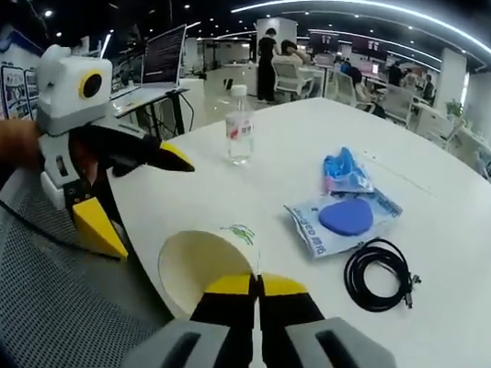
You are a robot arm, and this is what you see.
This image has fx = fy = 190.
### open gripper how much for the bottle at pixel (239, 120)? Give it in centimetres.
approx. 5.4cm

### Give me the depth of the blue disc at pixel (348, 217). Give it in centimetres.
approx. 29.9cm

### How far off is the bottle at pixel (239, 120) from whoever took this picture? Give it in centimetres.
approx. 37.4cm

